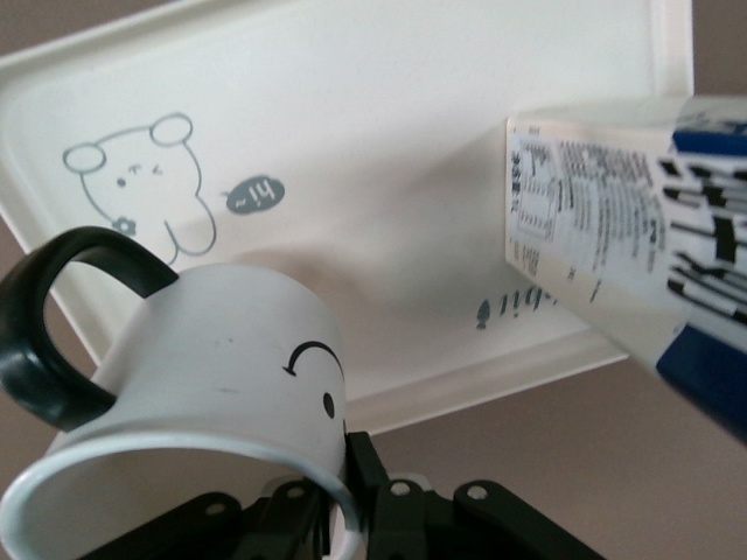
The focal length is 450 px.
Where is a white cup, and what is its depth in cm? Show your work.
Pixel: (216, 396)
Opposite edges: (11, 394), (343, 391)
Size in the image = sqrt((343 - 11)**2 + (394 - 391)**2) = 332 px
True size ~ 8.7 cm
Depth = focal length * true size / size in the image = 450 * 8.7 / 332 = 11.8 cm
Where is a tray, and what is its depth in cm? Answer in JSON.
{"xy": [315, 140], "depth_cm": 20.5}
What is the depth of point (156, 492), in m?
0.16
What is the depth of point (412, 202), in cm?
21.9
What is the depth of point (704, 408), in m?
0.12
